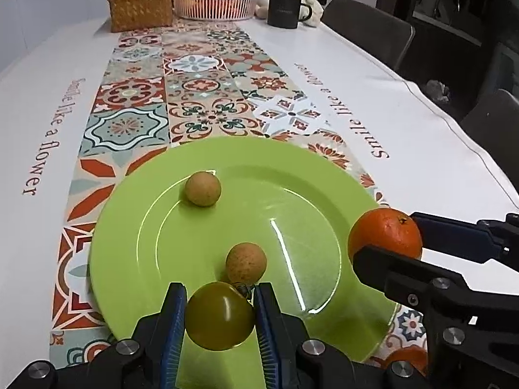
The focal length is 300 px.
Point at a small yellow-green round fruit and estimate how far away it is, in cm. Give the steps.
Location: (218, 318)
Edges: (194, 341), (241, 294)
Apparent span = sqrt((241 - 194)**2 + (341 - 294)**2) = 66 px
Physical span ~ 2.5 cm
Depth = focal length * physical span / apparent span = 300 * 2.5 / 66 = 11.4 cm
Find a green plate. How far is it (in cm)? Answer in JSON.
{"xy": [286, 200], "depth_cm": 24.2}
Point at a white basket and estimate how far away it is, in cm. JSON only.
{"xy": [205, 2], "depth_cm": 63.4}
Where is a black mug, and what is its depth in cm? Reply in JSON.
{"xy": [284, 5], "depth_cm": 62.2}
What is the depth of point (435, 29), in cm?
135.4
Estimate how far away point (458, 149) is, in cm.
33.9
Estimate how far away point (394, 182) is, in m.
0.276
